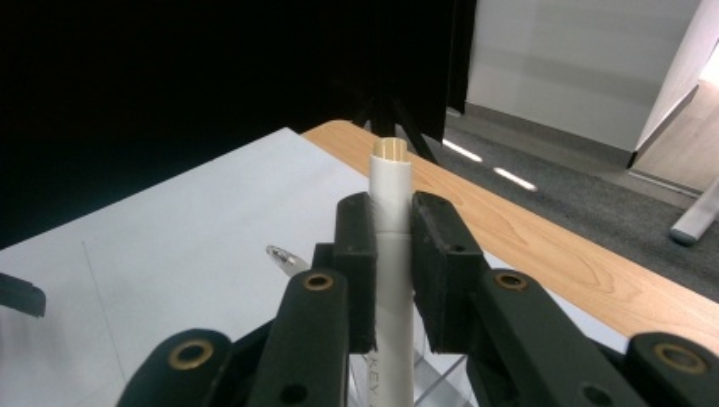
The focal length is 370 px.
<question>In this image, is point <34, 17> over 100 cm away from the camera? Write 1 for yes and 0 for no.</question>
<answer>0</answer>
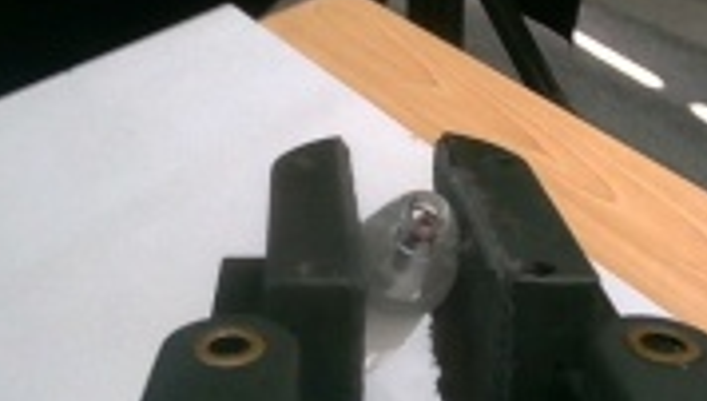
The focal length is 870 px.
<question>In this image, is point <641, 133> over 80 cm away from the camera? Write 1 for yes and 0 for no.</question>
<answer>1</answer>
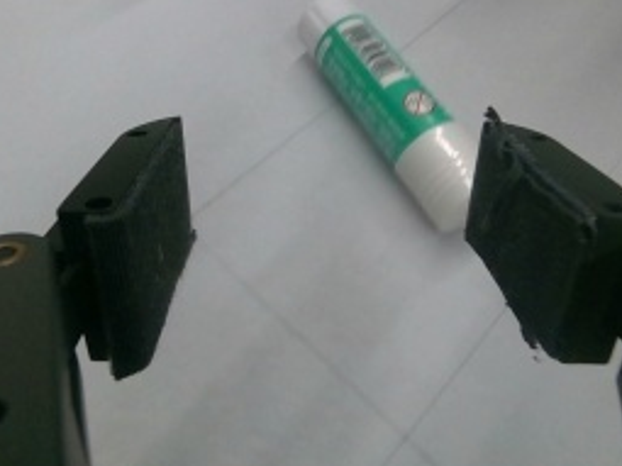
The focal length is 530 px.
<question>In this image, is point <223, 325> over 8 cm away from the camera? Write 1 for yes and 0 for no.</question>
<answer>1</answer>
